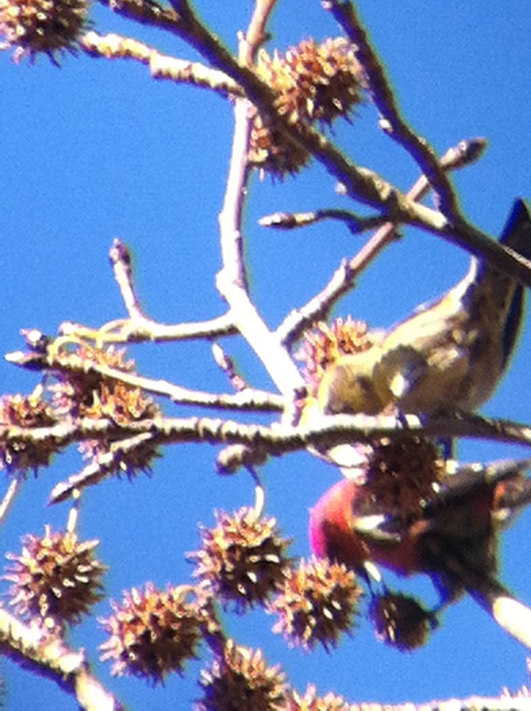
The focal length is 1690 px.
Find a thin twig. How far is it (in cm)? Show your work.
Position in the image: (155, 384)
Opposite edges: (8, 355), (282, 408)
Size in pixels = sqrt((282 - 8)**2 + (408 - 355)**2) = 279 px
Real size ~ 9.5 cm
Distance = focal length * real size / size in pixels = 1690 * 9.5 / 279 = 57.5 cm
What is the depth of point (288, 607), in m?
0.65
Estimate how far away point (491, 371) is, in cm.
71.7
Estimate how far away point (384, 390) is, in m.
0.74
